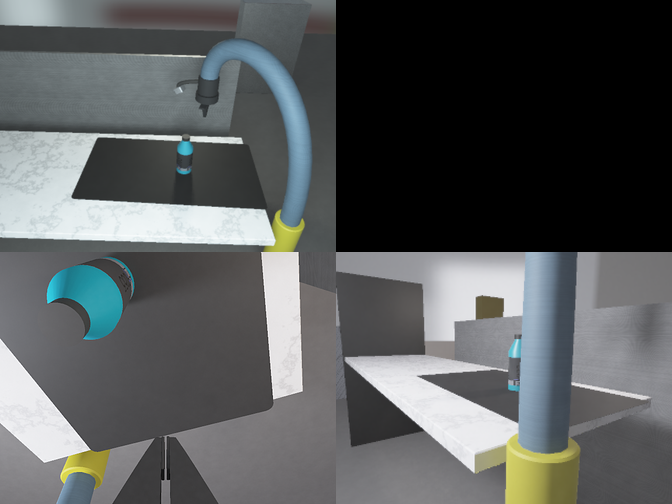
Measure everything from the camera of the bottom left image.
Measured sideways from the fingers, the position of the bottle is two inches left.
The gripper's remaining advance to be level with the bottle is three inches.
